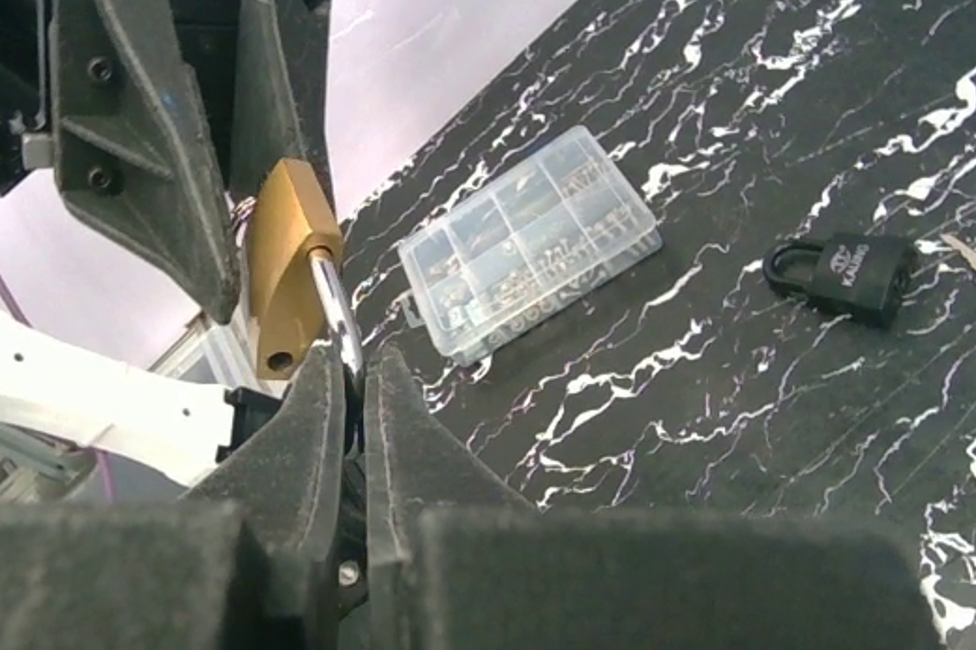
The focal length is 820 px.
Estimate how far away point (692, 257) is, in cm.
62.4
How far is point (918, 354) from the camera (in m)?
0.499
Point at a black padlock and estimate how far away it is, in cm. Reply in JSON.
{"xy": [849, 272], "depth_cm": 52.5}
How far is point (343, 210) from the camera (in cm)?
89.5
